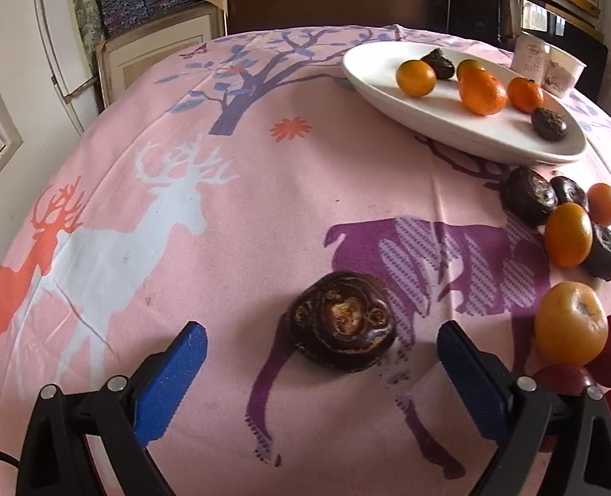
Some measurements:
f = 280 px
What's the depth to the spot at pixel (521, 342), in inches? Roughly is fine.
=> 4 in
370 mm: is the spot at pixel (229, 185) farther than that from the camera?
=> no
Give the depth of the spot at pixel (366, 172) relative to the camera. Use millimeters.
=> 173 mm
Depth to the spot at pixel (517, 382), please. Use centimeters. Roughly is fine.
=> 6 cm
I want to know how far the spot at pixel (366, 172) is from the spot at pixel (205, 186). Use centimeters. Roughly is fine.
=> 11 cm
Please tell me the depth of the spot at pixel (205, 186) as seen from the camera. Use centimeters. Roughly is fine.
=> 18 cm
